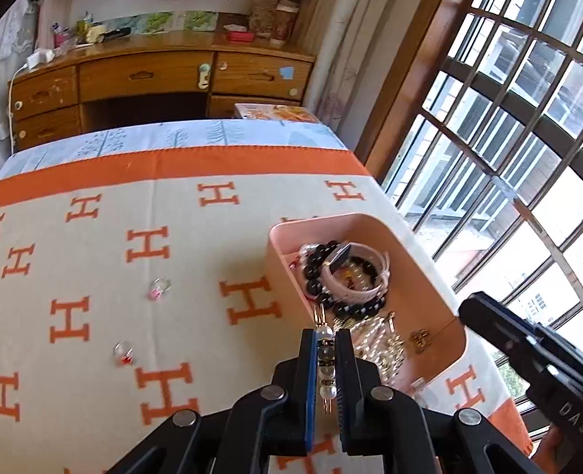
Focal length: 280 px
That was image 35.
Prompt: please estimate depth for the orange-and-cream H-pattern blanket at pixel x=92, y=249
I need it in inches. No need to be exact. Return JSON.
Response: {"result_in": 9}

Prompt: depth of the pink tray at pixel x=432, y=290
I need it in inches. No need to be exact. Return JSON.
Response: {"result_in": 9}

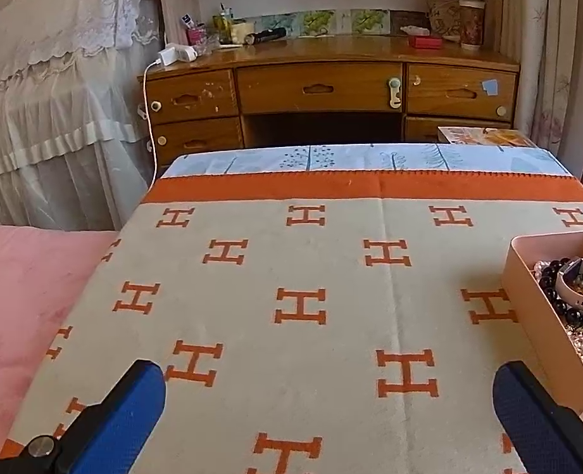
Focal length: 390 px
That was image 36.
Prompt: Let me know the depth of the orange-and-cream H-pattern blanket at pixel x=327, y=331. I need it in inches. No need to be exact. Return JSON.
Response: {"result_in": 13}

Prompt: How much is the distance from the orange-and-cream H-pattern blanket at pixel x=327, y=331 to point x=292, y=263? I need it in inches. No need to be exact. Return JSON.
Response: {"result_in": 4}

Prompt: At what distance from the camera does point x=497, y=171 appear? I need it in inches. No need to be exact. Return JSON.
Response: {"result_in": 20}

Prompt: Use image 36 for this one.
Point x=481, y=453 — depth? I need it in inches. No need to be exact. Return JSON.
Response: {"result_in": 8}

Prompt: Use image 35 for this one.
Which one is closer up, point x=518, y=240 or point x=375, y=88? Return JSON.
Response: {"result": "point x=518, y=240"}

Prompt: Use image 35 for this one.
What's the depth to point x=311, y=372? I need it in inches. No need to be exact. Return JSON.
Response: {"result_in": 3}

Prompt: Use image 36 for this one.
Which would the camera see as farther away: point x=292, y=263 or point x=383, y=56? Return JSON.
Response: {"result": "point x=383, y=56"}

